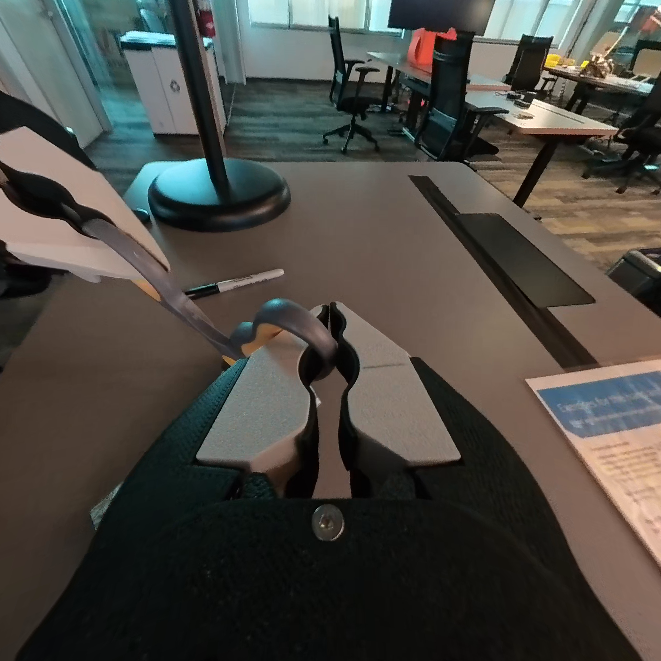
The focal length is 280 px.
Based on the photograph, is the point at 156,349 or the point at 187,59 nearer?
the point at 156,349

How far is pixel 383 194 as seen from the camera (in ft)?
1.877

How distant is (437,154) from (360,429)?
2.614 metres

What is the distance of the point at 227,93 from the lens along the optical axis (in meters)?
4.841

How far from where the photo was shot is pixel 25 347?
0.284 metres

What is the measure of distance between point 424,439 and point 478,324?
0.318 m

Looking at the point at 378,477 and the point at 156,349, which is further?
the point at 156,349

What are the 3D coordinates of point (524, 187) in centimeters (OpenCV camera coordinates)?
(149.1, -109.7, 213.2)

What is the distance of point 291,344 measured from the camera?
4.07 inches

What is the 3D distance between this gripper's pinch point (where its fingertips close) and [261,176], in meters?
0.477

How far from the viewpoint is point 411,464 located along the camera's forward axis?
0.209ft

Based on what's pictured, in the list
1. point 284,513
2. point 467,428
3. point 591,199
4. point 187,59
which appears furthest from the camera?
point 591,199

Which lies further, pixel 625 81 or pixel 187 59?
pixel 625 81

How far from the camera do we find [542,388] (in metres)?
0.287

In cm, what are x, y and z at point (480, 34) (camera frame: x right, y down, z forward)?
(252.4, -498.2, 466.9)

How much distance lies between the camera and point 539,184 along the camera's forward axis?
9.442 ft

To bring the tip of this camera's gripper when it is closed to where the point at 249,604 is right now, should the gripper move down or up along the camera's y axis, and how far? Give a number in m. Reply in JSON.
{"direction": "down", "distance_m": 0.054}

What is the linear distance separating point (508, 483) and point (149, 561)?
0.229ft

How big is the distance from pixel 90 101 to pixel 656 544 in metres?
4.806

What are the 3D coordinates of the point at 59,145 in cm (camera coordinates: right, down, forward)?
(-14.8, -10.1, 15.1)

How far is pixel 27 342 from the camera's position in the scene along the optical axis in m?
0.288

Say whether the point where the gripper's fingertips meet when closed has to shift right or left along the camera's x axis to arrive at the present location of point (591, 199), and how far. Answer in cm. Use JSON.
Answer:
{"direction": "right", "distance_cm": 255.5}

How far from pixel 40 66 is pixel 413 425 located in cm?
403.0

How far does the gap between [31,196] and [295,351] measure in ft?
0.595

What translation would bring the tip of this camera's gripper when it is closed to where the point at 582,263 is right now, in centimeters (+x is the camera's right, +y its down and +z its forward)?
(40.5, -9.4, 29.2)

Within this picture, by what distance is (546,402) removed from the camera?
275 mm

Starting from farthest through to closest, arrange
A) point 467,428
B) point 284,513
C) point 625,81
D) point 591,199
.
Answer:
point 625,81 > point 591,199 > point 467,428 > point 284,513
